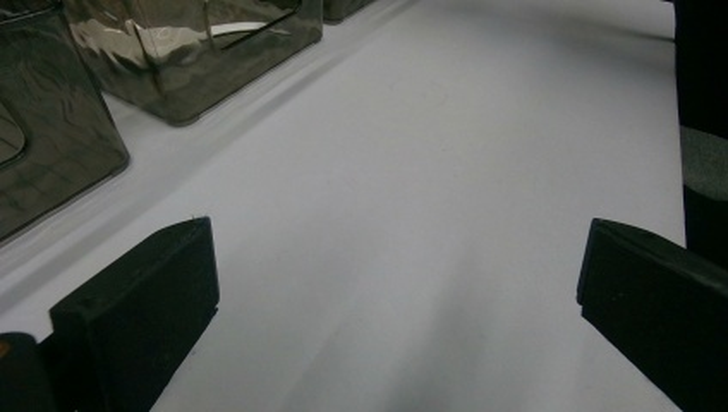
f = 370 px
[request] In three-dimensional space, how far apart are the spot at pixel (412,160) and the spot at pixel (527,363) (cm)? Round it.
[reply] Approximately 11 cm.
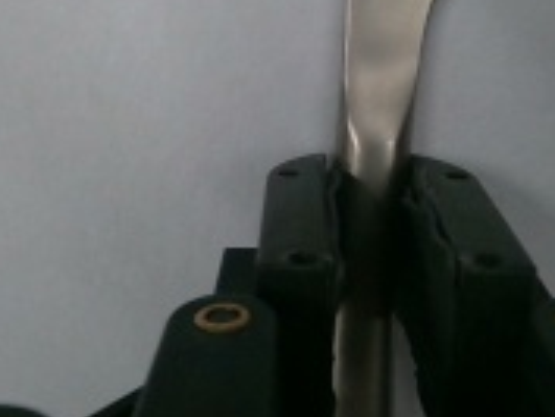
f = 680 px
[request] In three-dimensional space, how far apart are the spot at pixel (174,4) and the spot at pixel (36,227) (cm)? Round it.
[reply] Approximately 4 cm.
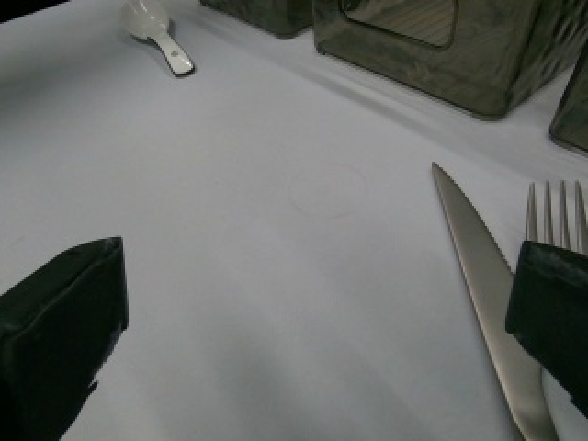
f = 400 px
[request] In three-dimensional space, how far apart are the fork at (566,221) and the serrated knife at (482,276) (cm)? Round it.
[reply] Approximately 5 cm.
